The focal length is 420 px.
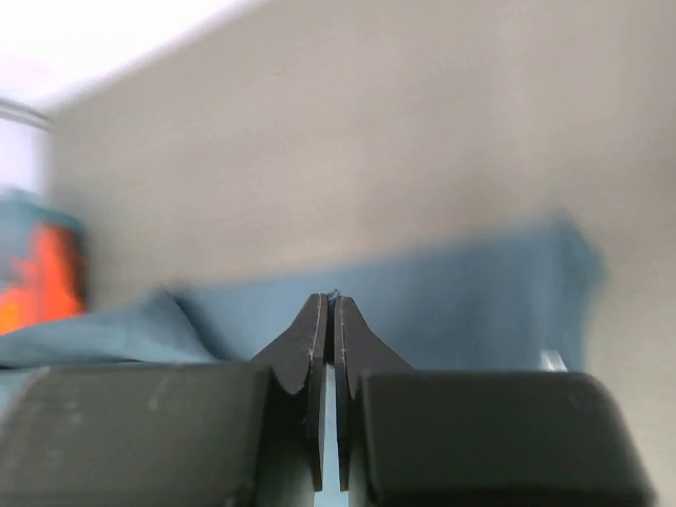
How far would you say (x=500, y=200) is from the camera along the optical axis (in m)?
0.30

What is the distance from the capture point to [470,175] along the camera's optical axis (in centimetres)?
31.4

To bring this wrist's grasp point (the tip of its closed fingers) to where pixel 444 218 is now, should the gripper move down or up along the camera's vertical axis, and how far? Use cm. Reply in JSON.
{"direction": "up", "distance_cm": 4.5}

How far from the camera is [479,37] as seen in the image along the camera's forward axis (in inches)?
12.49

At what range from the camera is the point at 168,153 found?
0.52 meters

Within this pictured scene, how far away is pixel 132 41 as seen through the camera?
54.1cm

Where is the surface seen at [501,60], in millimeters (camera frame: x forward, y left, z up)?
(307, -121, 144)

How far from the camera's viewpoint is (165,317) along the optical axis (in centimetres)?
43.4

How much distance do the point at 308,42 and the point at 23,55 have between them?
1.457ft

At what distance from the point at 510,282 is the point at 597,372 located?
0.08 meters

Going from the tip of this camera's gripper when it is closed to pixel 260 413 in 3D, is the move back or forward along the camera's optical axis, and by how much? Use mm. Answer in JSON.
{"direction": "back", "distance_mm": 112}

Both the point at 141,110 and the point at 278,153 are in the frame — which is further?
the point at 141,110

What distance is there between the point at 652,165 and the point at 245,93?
37.5 cm

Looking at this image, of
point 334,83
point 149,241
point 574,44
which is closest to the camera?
point 574,44

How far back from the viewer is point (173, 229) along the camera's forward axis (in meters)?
0.51

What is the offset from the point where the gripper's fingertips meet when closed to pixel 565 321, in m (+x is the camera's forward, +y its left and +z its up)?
(0.127, -0.155, -0.028)

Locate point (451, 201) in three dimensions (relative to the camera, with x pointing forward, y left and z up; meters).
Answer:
(0.322, -0.087, 0.040)

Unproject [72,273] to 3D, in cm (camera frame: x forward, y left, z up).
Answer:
(58.5, 38.2, -2.9)

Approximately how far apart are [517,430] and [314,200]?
36.8cm

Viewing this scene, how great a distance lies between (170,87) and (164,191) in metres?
0.14

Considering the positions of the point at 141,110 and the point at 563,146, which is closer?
the point at 563,146

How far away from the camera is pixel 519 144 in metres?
0.30

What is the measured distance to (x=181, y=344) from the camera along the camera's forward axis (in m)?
0.42

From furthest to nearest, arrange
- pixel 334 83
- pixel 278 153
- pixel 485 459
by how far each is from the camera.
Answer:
1. pixel 278 153
2. pixel 334 83
3. pixel 485 459

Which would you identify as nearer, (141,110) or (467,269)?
(467,269)

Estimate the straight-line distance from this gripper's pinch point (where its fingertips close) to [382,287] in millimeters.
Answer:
204

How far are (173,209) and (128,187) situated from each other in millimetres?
111
